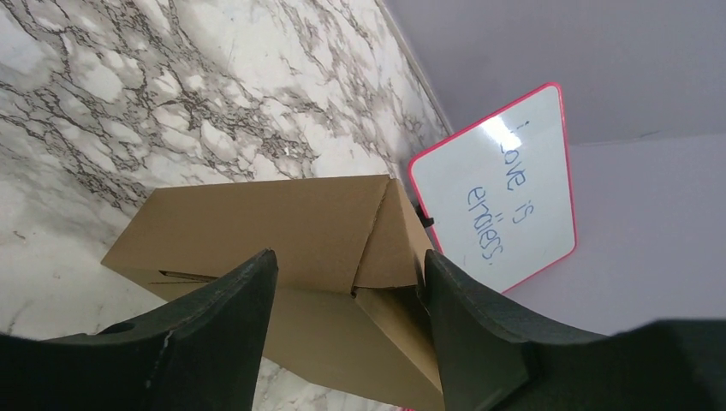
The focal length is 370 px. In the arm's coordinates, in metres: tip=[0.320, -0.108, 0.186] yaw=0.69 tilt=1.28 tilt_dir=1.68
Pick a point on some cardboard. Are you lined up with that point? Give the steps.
Cardboard: pixel (339, 226)
Where the gripper would land if lowered straight down: (348, 256)
Gap right in the image ~ 0.009 m, ignoring height (the point only appears left of the landing spot because of the viewpoint)
Gap up in the image ~ 0.012 m
Image right, in the arm's axes = (cos(yaw), sin(yaw)) = (cos(0.69), sin(0.69)) = (0.771, 0.637)
Image up, in the arm's axes = (-sin(yaw), cos(yaw)) = (-0.637, 0.771)
Move = gap right * image right + gap up * image up = 0.009 * (0.771, 0.637) + 0.012 * (-0.637, 0.771) = (-0.001, 0.015) m
Goal = tip + move = (0.320, -0.108) + (-0.001, 0.015) = (0.319, -0.093) m
Distance to move = sqrt((-0.001)**2 + 0.015**2) = 0.015 m
Lined up (within 0.02 m)? 0.015 < 0.02, so yes
